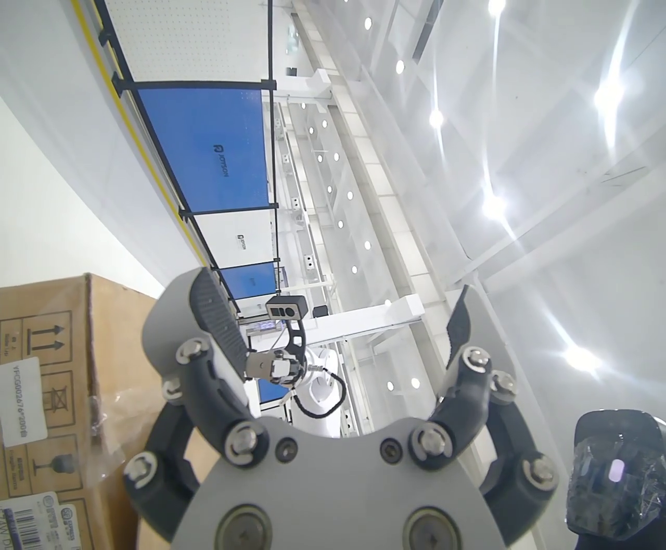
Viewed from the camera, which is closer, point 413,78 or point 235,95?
point 235,95

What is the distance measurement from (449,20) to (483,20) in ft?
2.494

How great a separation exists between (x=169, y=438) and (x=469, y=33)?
600.9cm

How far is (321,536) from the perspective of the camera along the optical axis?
0.045m

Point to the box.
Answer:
[48,359]

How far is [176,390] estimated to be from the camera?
0.076m

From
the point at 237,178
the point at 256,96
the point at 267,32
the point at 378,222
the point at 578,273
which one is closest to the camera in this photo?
the point at 267,32

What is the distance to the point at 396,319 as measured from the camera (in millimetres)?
5380

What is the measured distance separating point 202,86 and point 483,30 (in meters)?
4.558

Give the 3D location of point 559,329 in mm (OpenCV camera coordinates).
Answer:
(3192, 801, 3468)

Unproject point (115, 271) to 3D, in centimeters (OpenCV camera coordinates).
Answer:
(-42.0, -0.6, 44.4)

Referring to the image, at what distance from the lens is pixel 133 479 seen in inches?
2.41

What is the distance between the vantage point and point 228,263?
4002 mm

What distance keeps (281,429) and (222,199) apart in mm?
3224

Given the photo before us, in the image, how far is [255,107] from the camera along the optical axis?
2.070 meters

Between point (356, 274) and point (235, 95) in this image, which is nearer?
point (235, 95)

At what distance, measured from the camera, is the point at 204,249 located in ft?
11.817

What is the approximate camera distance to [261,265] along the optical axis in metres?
4.242
